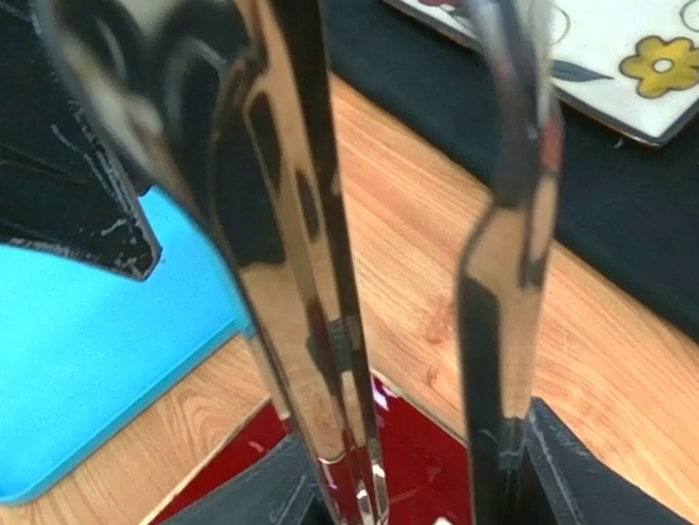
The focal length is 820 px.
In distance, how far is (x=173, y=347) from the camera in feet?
1.318

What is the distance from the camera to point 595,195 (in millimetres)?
391

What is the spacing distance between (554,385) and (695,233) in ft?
0.327

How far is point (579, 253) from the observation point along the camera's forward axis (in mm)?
381

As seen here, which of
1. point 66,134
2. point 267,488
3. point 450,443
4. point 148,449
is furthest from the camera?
point 148,449

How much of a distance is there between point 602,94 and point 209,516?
0.368 metres

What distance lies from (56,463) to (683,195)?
318mm

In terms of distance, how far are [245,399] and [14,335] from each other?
0.427ft

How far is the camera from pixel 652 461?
12.75 inches

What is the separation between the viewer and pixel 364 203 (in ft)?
1.418

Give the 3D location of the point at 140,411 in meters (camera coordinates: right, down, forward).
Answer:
(-0.097, 0.070, 0.389)

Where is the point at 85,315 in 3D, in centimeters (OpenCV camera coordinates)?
(-13.1, 2.8, 42.3)

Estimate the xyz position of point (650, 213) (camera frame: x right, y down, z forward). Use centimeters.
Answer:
(14.4, -2.3, 37.9)

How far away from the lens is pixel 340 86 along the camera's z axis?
482 mm

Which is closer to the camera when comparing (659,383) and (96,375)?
(659,383)

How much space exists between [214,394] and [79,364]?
0.072 metres

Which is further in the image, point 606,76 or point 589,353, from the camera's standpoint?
point 606,76

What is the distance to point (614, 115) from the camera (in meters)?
0.399

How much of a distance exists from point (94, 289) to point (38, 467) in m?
0.095

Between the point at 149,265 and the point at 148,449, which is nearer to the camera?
the point at 149,265

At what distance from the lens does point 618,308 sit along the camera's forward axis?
14.45 inches

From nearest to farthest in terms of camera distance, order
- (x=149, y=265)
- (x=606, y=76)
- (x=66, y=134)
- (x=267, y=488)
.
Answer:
(x=267, y=488) → (x=66, y=134) → (x=149, y=265) → (x=606, y=76)

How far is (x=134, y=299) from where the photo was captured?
1.386 ft
